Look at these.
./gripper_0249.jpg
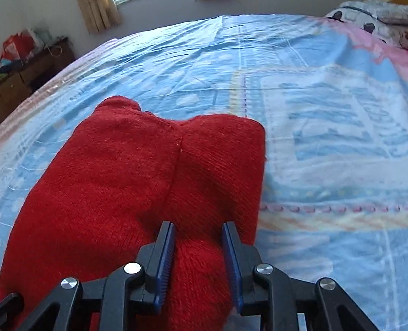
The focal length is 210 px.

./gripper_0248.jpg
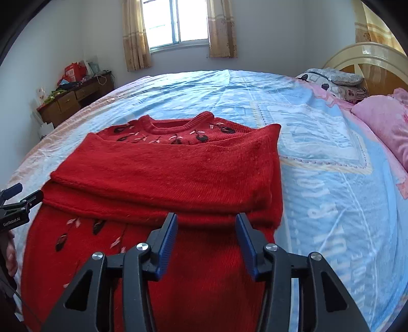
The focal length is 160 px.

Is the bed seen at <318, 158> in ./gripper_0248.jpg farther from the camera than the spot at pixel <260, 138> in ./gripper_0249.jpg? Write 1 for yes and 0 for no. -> 1
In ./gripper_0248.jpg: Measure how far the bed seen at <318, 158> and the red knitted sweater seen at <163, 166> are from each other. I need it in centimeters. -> 23.3 centimetres
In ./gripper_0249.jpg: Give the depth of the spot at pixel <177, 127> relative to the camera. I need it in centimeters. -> 17.0 centimetres
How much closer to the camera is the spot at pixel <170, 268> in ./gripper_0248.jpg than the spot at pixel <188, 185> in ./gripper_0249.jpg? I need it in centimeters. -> 2.6 centimetres
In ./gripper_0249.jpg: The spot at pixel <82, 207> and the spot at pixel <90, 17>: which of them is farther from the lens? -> the spot at pixel <90, 17>
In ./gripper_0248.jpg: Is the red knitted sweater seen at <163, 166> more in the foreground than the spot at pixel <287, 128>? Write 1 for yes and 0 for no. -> 1
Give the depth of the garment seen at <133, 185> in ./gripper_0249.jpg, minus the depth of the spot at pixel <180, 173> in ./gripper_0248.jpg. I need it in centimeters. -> -3.3 centimetres
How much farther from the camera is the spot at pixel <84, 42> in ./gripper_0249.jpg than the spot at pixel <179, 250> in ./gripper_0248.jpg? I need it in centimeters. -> 161.7 centimetres
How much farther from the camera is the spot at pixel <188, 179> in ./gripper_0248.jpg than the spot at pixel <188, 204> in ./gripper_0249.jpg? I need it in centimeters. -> 4.0 centimetres
